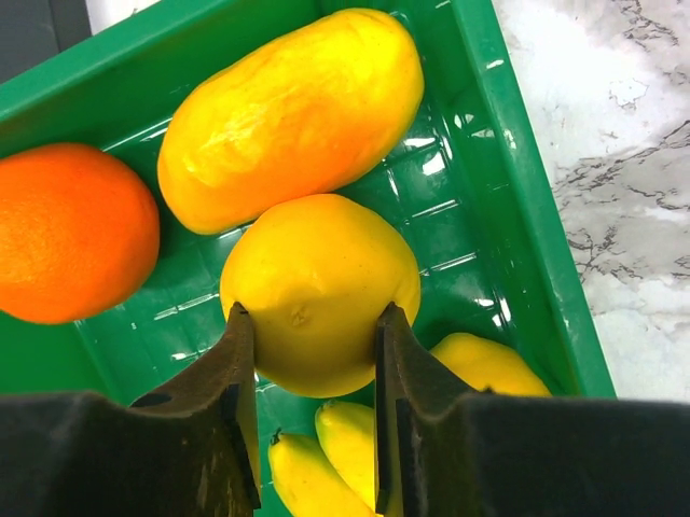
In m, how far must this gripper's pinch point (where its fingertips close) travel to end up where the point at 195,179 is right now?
0.07

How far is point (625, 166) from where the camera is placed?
0.625 ft

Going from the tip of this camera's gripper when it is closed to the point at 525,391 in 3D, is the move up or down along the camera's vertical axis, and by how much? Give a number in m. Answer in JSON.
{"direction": "down", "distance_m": 0.030}

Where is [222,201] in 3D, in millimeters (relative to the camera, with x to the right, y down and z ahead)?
(-48, -23, 161)

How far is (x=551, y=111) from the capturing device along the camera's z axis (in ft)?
0.62

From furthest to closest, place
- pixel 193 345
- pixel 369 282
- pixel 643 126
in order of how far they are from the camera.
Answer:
pixel 193 345
pixel 643 126
pixel 369 282

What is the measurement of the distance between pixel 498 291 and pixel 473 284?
0.040ft

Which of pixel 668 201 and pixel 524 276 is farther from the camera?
pixel 668 201

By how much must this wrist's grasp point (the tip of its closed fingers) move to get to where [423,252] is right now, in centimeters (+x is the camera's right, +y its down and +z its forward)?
(4.2, -2.4, 5.4)

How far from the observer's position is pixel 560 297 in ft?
0.47

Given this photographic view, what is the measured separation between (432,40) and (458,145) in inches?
1.81

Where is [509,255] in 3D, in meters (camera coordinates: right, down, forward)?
(0.067, -0.002, 0.174)

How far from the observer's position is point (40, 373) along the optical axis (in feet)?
0.65

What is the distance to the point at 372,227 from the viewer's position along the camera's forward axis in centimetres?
14.2

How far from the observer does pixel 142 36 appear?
13.9cm

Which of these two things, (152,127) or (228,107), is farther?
(152,127)

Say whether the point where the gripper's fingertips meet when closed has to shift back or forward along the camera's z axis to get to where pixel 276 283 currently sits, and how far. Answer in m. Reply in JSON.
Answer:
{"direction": "back", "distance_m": 0.019}

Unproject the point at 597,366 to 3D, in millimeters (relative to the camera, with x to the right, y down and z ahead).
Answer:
(87, 37, 146)

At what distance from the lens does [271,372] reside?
0.14m

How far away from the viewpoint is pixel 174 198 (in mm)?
166

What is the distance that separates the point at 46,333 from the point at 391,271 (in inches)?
7.12

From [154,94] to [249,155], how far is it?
59 millimetres

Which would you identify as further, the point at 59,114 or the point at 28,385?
the point at 28,385

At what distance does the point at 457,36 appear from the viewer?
135mm

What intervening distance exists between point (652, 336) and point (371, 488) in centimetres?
15.3

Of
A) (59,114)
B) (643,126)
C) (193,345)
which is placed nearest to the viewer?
(59,114)

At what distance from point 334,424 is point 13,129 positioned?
0.551ft
